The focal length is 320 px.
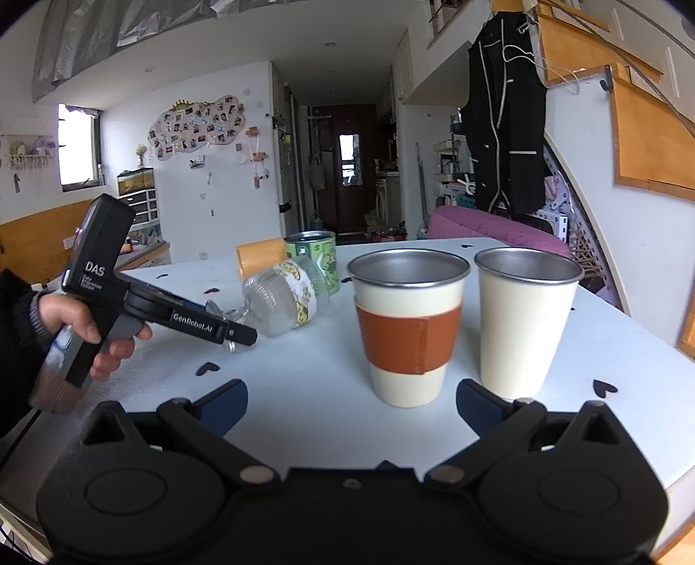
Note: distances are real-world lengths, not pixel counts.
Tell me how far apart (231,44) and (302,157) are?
2.407 meters

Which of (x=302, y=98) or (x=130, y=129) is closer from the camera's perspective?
(x=130, y=129)

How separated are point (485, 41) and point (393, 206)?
2.697 metres

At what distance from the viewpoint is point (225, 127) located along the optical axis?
7.525 ft

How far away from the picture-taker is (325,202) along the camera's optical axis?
4.561 m

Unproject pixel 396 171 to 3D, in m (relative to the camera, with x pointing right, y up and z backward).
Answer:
(0.473, 1.491, -3.485)

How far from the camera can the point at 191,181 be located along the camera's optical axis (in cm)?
243.4

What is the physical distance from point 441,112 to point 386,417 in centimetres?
266.1

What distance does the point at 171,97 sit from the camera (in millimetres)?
2115

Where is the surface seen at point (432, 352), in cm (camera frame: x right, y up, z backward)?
(5.2, -3.4, -21.1)

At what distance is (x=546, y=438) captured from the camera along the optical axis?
7.6cm

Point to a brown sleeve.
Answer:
(408, 330)

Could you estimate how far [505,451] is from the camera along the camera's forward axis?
2.45 inches

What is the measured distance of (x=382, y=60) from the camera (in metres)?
2.318

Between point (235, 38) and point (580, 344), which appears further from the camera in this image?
point (235, 38)

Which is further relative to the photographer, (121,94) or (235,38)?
(121,94)

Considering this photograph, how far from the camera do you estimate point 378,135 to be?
429.8 centimetres

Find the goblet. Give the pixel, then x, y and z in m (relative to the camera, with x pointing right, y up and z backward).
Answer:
(282, 300), at (-0.078, 0.002, -0.344)

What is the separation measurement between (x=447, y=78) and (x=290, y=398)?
1.894 metres
